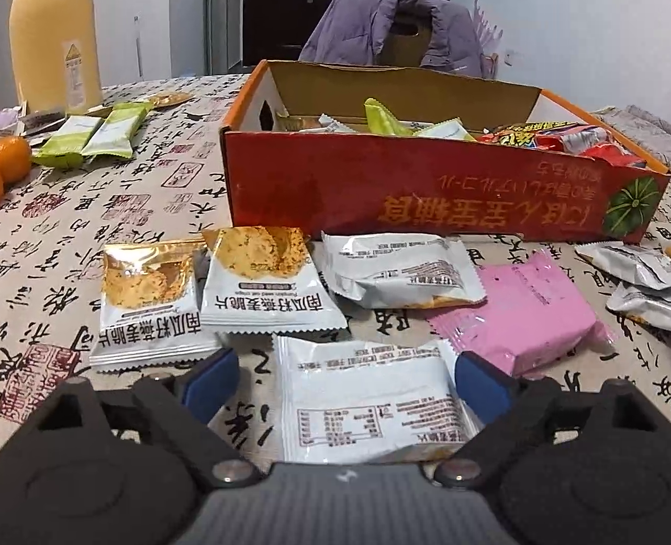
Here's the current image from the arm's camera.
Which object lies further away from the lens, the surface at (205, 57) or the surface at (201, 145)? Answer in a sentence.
Of the surface at (205, 57) and the surface at (201, 145), the more remote from the camera is the surface at (205, 57).
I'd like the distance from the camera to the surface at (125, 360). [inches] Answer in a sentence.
In this image, the depth of the surface at (125, 360) is roughly 6.0 inches.
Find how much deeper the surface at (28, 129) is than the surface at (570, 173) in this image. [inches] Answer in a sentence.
Relative to the camera, the surface at (28, 129) is deeper than the surface at (570, 173) by 5.4 inches.
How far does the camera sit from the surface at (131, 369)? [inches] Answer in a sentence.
The surface at (131, 369) appears at a camera distance of 6.1 inches.
